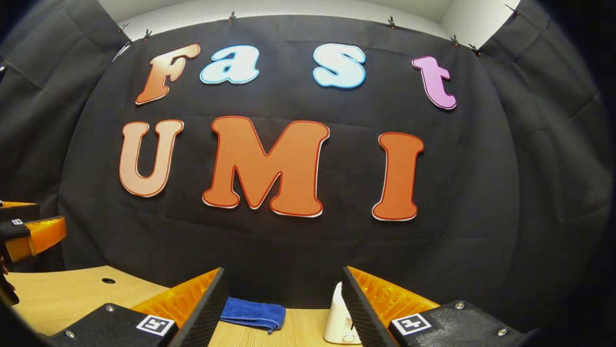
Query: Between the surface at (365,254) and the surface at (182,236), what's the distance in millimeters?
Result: 540
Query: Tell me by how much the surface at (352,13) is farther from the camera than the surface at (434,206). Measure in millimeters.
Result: 317
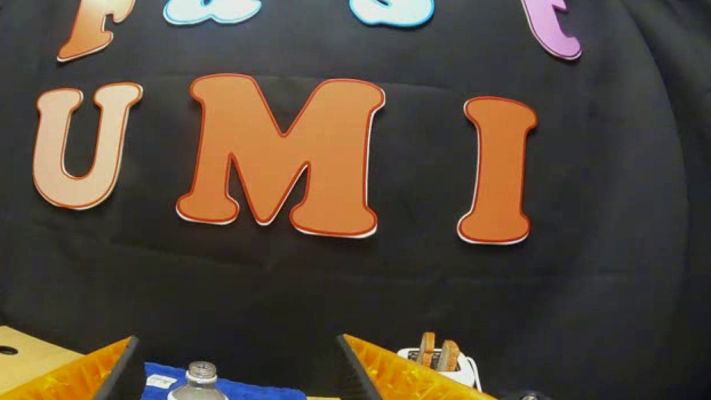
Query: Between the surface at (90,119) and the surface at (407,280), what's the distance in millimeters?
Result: 706
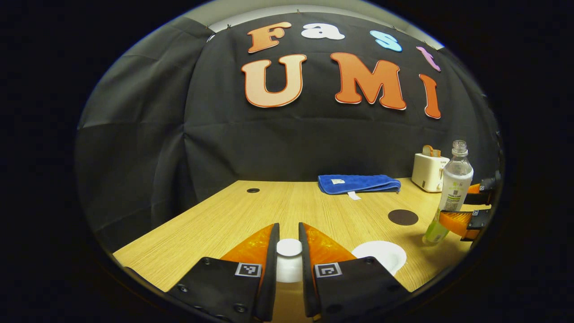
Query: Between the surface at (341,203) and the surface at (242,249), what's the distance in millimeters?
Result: 419
